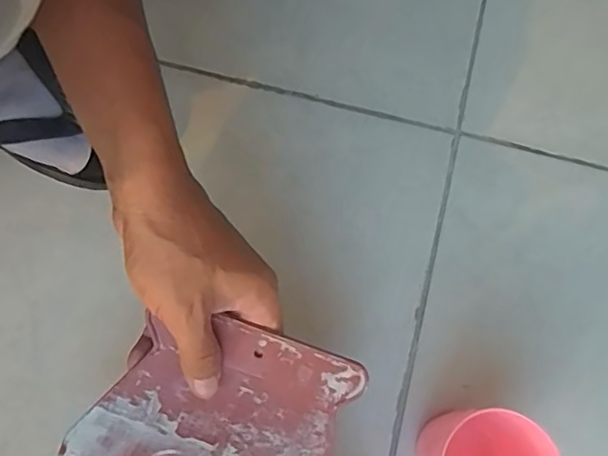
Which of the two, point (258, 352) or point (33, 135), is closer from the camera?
point (258, 352)

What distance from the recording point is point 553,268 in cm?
45.0

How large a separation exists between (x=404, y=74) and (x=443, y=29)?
0.198 ft

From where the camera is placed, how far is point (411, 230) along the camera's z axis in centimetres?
46.2

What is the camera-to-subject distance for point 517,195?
0.471 meters

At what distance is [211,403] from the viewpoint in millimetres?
346

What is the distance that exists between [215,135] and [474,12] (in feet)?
0.838

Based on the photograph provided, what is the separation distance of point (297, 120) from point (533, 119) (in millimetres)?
198

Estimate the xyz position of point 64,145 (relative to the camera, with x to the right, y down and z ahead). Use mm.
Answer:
(-179, -62, 433)

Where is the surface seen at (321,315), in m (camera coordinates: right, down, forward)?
(0.013, 0.068, 0.446)

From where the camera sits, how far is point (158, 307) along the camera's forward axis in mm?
302

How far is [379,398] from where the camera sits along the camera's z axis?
42.1 cm

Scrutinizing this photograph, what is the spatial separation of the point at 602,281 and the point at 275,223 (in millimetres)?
257

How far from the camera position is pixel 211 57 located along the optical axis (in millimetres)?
495

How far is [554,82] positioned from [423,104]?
0.385 ft

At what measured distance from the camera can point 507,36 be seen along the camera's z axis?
1.686ft

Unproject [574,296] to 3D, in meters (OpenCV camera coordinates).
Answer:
(0.206, 0.053, 0.442)

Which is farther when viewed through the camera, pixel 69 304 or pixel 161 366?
pixel 69 304

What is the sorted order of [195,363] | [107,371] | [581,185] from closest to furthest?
1. [195,363]
2. [107,371]
3. [581,185]

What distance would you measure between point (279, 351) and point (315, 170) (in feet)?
0.602

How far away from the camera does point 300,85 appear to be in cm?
49.5

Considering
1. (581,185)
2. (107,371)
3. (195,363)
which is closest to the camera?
(195,363)

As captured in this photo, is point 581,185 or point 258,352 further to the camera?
point 581,185
